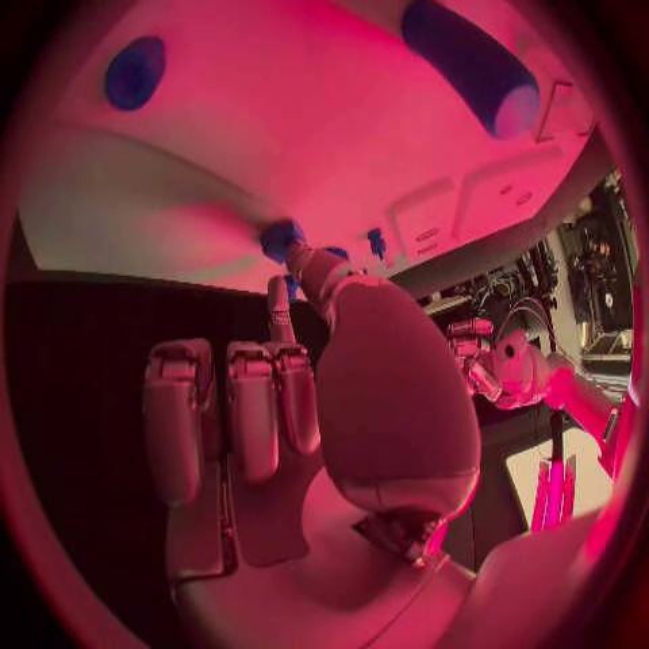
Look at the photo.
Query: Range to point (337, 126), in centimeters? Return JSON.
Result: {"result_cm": 6.3}
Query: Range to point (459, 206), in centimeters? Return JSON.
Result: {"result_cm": 12.6}
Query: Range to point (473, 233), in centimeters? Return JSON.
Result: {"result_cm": 17.9}
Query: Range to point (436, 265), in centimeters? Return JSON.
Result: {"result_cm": 30.6}
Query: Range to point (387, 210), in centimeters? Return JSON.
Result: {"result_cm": 12.9}
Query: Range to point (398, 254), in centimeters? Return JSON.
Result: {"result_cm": 21.2}
